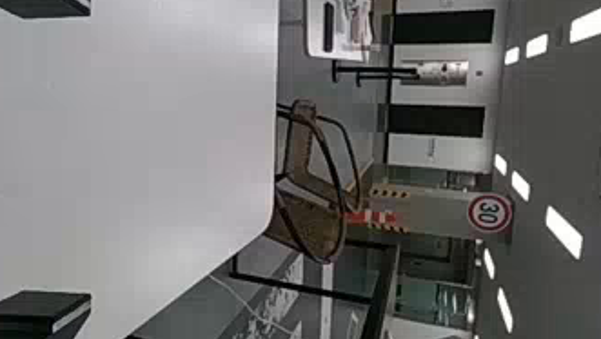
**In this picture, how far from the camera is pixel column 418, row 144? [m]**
approximately 9.81m

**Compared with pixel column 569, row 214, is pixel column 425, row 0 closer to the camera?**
no

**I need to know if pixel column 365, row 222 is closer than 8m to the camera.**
yes

